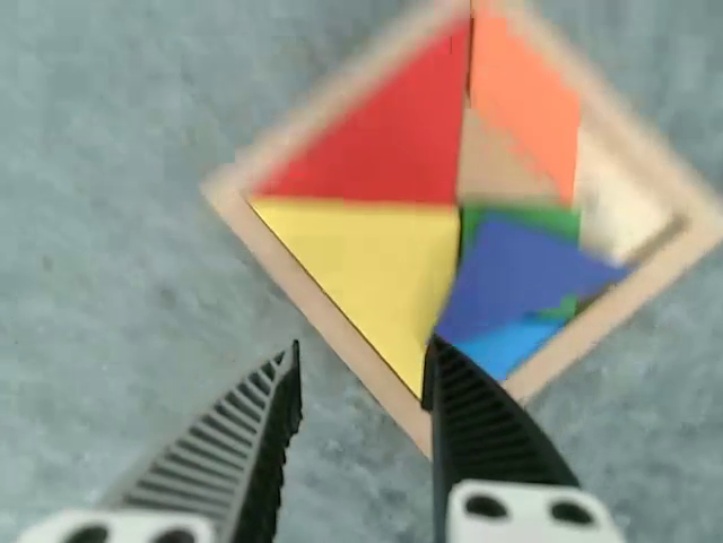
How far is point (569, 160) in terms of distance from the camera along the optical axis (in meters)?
0.16

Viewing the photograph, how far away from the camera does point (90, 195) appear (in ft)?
0.59

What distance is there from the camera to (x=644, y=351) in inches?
6.35

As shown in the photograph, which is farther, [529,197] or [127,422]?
[127,422]

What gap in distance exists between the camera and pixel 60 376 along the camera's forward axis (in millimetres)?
190

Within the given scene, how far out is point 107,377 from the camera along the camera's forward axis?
0.19 metres

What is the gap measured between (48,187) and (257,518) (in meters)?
0.15

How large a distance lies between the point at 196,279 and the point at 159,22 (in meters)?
0.09

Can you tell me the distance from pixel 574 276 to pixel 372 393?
7.4cm

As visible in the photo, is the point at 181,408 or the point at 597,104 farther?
the point at 181,408

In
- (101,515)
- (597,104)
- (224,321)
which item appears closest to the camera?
(101,515)

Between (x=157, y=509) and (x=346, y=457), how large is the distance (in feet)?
0.37

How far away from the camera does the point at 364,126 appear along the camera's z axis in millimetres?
160

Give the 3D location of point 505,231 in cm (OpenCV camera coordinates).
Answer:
(4.8, -1.1, 15.9)

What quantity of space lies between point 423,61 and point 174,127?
0.09 m

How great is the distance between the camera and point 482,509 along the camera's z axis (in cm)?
7.4

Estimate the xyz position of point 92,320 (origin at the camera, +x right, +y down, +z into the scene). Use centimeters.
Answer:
(-9.3, 2.0, 18.6)

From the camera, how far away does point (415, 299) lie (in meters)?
0.16

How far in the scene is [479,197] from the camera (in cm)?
15.9

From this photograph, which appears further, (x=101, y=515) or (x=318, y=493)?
(x=318, y=493)

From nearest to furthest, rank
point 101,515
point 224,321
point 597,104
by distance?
1. point 101,515
2. point 597,104
3. point 224,321

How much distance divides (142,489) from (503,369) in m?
0.12

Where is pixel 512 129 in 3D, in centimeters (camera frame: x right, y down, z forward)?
(5.0, -4.1, 15.7)
